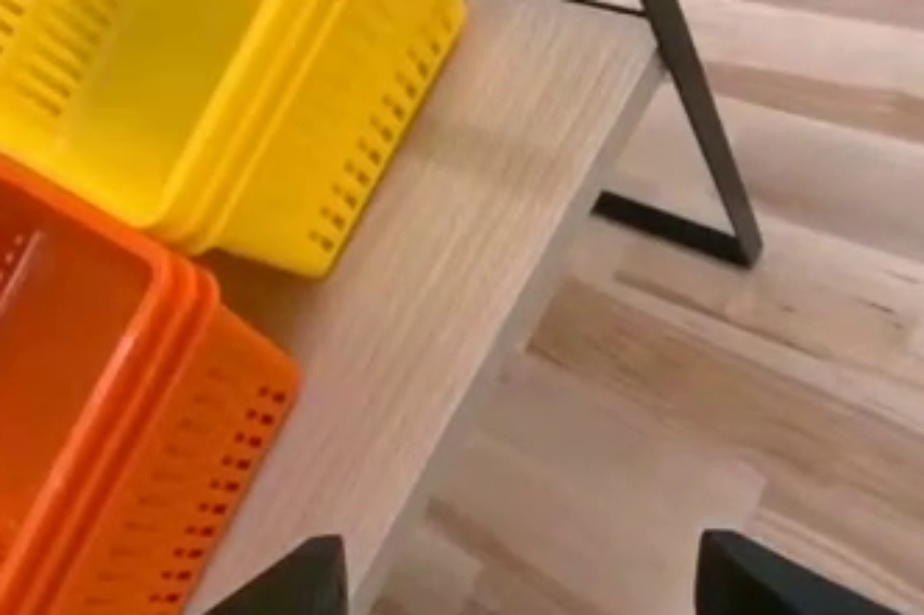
**If the orange basket at (12, 399) were pushed to the right in the image, would it end up nearer the photo's centre?**
yes

**If this photo were flipped top-to-bottom, on which side of centre would the orange basket at (12, 399) be: left or right?**
left

